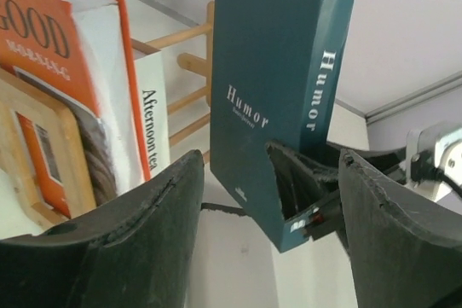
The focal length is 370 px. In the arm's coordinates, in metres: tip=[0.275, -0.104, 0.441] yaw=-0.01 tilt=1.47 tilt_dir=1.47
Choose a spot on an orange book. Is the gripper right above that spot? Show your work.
Orange book: pixel (53, 18)
Where the gripper would land: (27, 274)
Error right in the picture ≈ -0.084 m, after correcting for the viewing angle (in raw pixels, the point is right of the landing spot)
Error up in the picture ≈ 0.127 m
Picture right, in the arm's axes = (cos(yaw), sin(yaw)) = (cos(-0.01), sin(-0.01)) = (1.000, -0.010)
Picture up, in the arm's axes = (-sin(yaw), cos(yaw)) = (0.010, 1.000)
Move = error right × picture right + error up × picture up = -0.084 × (1.000, -0.010) + 0.127 × (0.010, 1.000) = (-0.083, 0.128) m
Target = tip + move = (0.275, -0.104) + (-0.083, 0.128) = (0.192, 0.024) m
Distance to move = √((-0.083)² + 0.128²) = 0.153 m
Lined up (within 0.02 m)? 0.153 ≥ 0.02, so no
